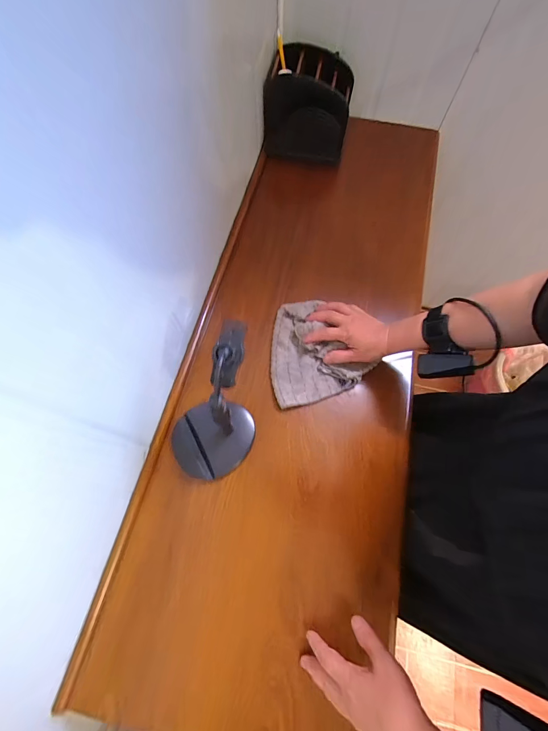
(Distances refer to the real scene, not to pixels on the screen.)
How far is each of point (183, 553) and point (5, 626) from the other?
0.82 m

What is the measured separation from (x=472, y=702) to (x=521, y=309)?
1.21 m

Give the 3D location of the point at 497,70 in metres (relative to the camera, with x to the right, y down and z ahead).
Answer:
(0.456, -0.602, 0.652)

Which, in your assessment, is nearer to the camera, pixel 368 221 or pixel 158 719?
pixel 158 719

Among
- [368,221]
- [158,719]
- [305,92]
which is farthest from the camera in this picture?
[368,221]

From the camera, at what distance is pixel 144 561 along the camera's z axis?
1.487 ft

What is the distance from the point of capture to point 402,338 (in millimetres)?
491

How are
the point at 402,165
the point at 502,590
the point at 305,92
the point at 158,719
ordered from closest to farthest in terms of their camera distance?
the point at 502,590, the point at 158,719, the point at 305,92, the point at 402,165

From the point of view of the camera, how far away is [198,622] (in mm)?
425

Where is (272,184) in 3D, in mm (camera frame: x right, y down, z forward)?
(-5, -411, 726)

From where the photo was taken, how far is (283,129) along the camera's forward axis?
65.8cm

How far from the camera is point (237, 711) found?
386mm

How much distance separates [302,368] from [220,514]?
263 mm

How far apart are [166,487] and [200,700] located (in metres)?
0.25

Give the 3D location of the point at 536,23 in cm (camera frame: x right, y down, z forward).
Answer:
(49.6, -64.8, 60.4)

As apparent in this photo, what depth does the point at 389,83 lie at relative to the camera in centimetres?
81.8

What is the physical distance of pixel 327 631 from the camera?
0.42 meters

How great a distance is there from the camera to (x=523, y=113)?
75.5 cm

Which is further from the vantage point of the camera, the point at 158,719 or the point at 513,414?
the point at 158,719

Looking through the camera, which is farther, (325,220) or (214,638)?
(325,220)

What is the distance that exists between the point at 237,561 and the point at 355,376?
1.092 feet

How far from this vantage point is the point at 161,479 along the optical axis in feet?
1.60

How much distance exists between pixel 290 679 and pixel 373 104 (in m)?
1.24
